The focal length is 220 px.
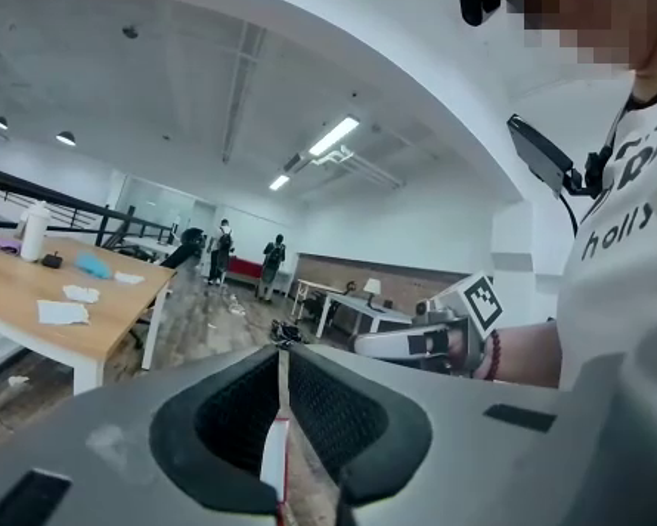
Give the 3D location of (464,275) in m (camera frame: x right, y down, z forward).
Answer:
(1.636, 0.174, 2.616)

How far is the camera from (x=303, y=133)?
3713 mm

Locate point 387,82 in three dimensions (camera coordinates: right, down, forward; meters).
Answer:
(0.390, -1.020, 1.068)

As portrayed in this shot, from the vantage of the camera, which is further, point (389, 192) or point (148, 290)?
point (389, 192)

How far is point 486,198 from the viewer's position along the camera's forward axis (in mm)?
2490

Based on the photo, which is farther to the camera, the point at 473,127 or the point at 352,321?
the point at 352,321

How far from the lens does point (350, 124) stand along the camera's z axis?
254.3cm

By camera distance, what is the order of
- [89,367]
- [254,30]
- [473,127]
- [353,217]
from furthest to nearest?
[353,217]
[254,30]
[473,127]
[89,367]

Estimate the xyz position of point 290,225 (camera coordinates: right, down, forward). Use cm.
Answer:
(-104.6, -104.3, 608.0)

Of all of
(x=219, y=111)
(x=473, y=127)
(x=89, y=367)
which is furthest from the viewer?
(x=219, y=111)

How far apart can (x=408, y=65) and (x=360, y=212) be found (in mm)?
3559

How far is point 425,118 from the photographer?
130.4cm

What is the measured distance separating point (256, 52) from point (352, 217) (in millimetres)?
3503

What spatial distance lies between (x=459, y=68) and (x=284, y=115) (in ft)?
9.437

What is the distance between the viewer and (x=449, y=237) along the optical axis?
2.851m

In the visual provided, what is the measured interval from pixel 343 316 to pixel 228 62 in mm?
4586

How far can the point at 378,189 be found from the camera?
422.0 centimetres

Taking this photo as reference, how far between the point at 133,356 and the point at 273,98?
12.383 feet

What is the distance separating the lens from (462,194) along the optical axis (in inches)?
109.27

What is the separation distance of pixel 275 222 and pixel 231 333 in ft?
12.748

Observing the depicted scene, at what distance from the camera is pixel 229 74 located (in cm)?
241.2

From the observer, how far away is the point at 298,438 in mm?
1239
